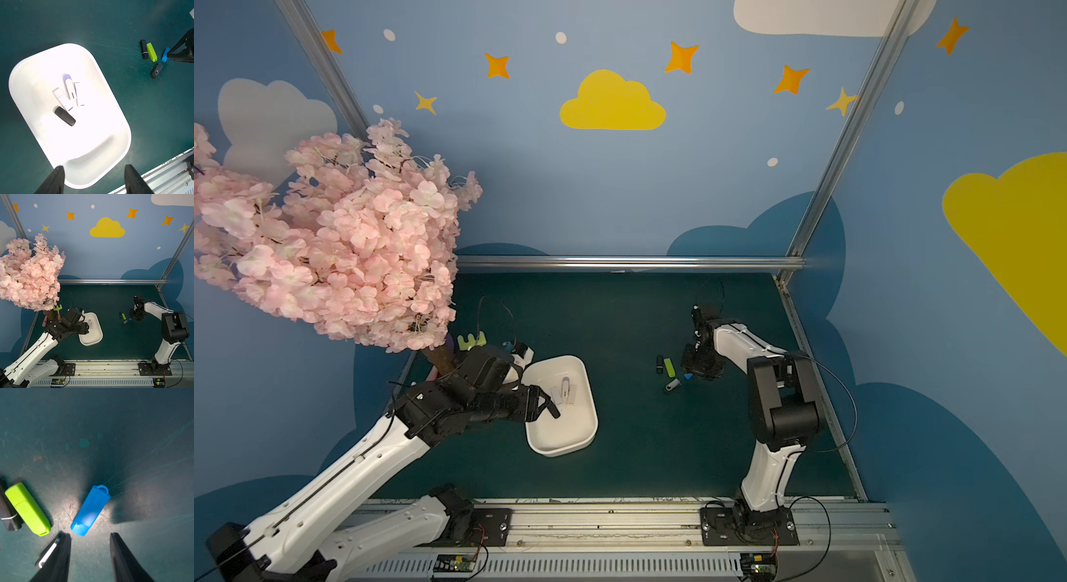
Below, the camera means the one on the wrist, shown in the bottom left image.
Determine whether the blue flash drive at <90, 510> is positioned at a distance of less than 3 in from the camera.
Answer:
No
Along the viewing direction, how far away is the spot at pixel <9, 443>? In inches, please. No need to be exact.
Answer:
4 in, roughly.
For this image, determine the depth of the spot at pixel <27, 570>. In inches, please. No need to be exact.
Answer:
About 6 in from the camera.
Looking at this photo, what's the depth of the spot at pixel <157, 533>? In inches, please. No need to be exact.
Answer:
Its depth is about 4 in.
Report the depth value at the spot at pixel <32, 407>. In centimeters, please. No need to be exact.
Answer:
About 8 cm from the camera.
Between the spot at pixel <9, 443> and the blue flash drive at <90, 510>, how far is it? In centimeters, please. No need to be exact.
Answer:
About 10 cm apart.
